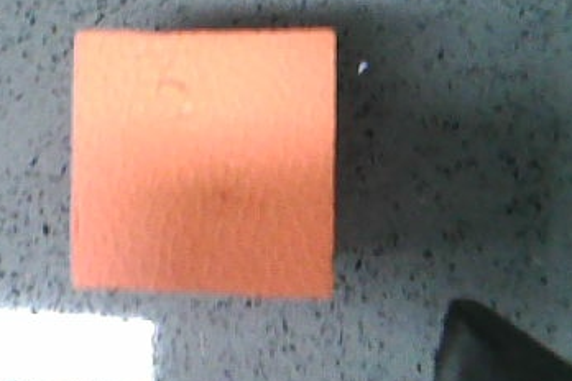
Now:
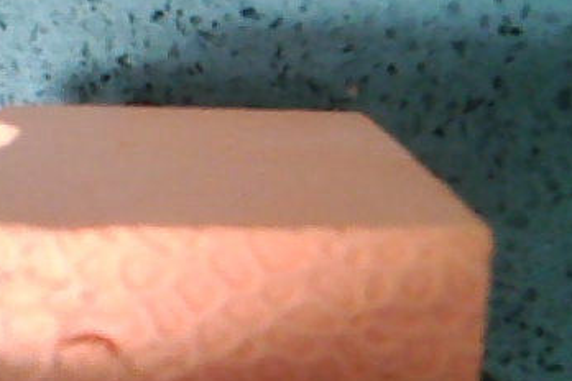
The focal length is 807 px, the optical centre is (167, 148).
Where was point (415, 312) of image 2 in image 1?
moved
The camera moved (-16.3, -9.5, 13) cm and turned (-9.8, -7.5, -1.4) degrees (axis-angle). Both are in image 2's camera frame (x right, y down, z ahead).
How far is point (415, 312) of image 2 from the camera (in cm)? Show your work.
In image 1: it moved, so can't triangulate
Depth by eye ≈ 7.3 cm
